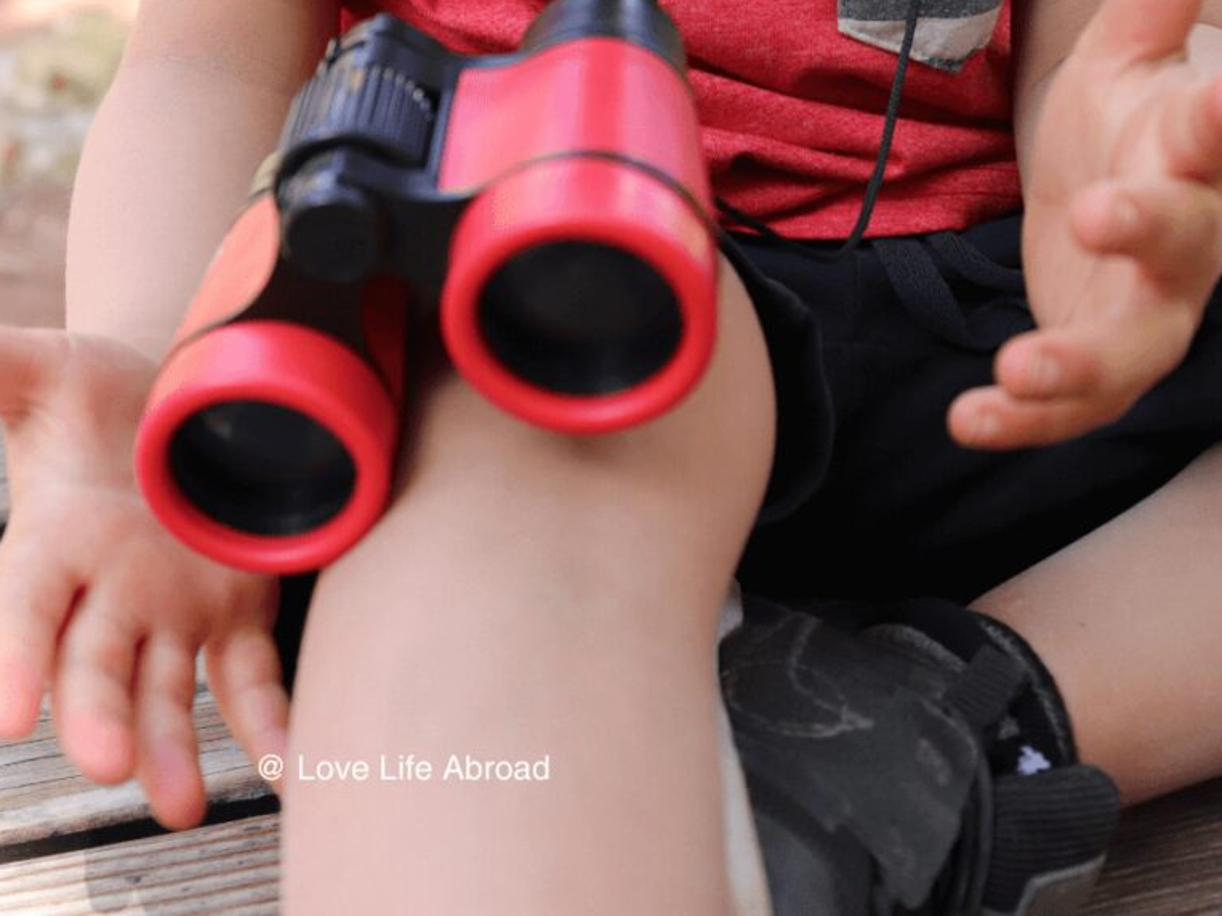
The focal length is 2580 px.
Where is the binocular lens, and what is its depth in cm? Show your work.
Pixel: (580, 317)
Edge pixels: (476, 305), (681, 330)
Apparent span = √((681 - 476)² + (330 - 305)²) = 207 px
Real span ≈ 3.3 cm
Distance from the camera = focal length × real span / apparent span = 2580 × 3.3 / 207 = 41.1 cm
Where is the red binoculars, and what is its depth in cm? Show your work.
Pixel: (455, 233)
Edge pixels: (149, 503), (681, 71)
Apparent span = √((681 - 149)² + (503 - 71)²) = 685 px
Real span ≈ 11.4 cm
Distance from the camera = focal length × real span / apparent span = 2580 × 11.4 / 685 = 42.9 cm
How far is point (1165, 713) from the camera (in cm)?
51.8
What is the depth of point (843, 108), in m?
0.60
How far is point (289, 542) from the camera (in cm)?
44.7
